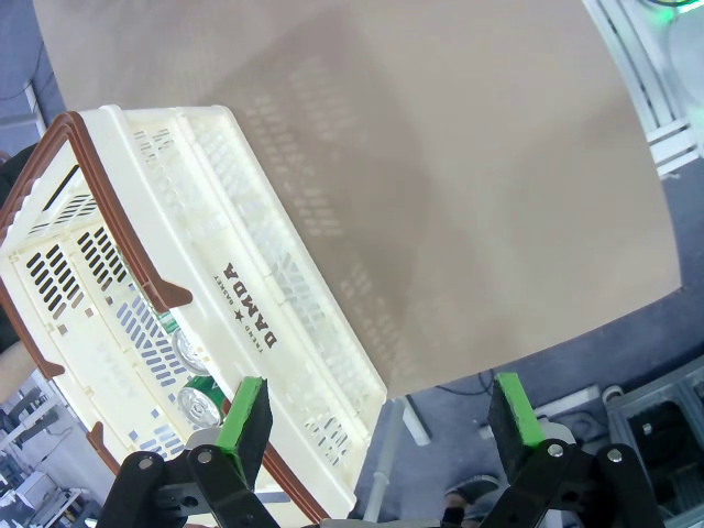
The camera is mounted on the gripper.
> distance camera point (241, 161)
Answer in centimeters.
36.9 centimeters.
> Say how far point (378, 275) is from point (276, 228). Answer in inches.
4.4 inches.
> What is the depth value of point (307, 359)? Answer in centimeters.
34.6 centimeters.
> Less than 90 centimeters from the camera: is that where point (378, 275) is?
Yes.
